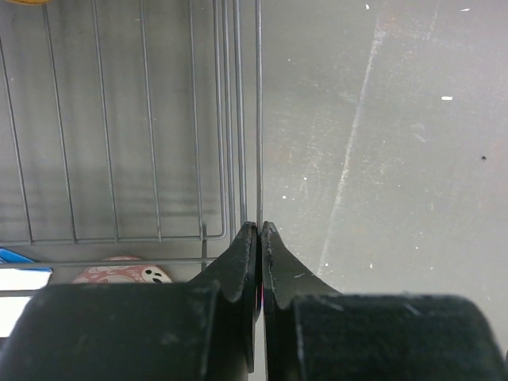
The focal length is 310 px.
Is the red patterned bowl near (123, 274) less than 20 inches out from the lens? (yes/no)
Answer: Yes.
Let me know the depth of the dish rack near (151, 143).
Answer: Approximately 9.1 inches.
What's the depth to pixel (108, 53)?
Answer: Approximately 8.6 inches.
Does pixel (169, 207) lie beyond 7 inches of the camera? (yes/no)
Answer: Yes.
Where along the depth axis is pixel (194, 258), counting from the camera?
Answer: Approximately 9.8 inches.
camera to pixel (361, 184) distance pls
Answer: Approximately 9.6 inches.
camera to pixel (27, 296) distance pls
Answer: Approximately 9.4 inches.
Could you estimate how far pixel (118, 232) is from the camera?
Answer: Approximately 9.6 inches.
